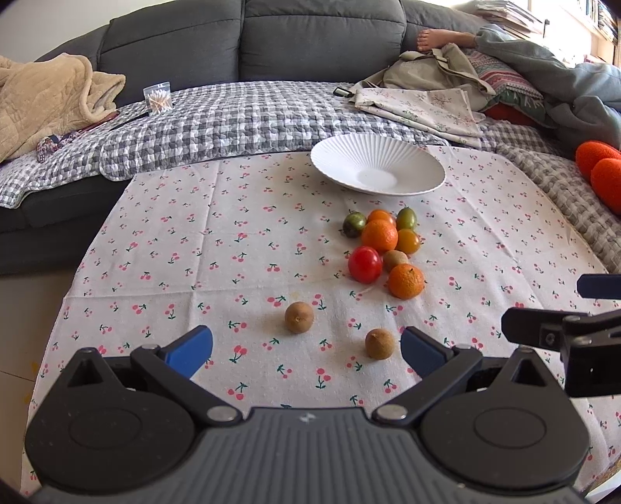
If the image were displayed upside down on a monitor, which of the brown kiwi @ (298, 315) or the green fruit @ (354, 223) would a viewer see further down the screen? Answer: The green fruit
Does a leftward nudge carry the cherry-print cloth @ (216, 244) away from the centre or toward the centre of the image? Answer: Away from the centre
